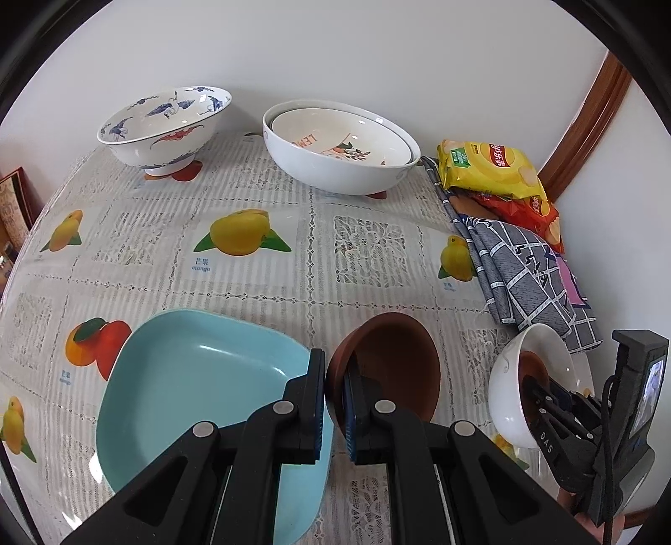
The range from the camera to the brown bowl @ (394, 364) is 0.136 metres.
Along the camera's viewing axis, point (313, 310) is 0.208 metres out.
Of the light blue square plate @ (197, 390) and the fruit-print tablecloth @ (251, 251), the one nearer the lens is the light blue square plate.
